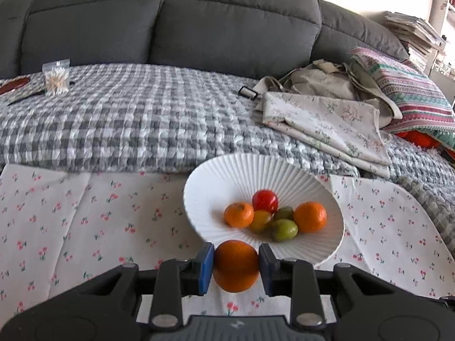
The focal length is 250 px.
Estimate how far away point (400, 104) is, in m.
0.542
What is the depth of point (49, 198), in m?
0.283
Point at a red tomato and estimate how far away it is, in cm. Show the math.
Pixel: (264, 199)
Opposite edges: (252, 197), (278, 203)
Size in the image = √((278 − 252)² + (203 − 197)²) = 27 px
True size ≈ 3.5 cm
Depth = focal length × true size ÷ size in the image = 250 × 3.5 ÷ 27 = 32.4 cm
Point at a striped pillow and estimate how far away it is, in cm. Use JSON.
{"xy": [427, 111], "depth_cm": 51.9}
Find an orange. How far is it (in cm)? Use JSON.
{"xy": [310, 217], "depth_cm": 28.8}
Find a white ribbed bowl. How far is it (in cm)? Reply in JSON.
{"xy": [222, 181], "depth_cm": 34.8}
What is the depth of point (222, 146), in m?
0.395
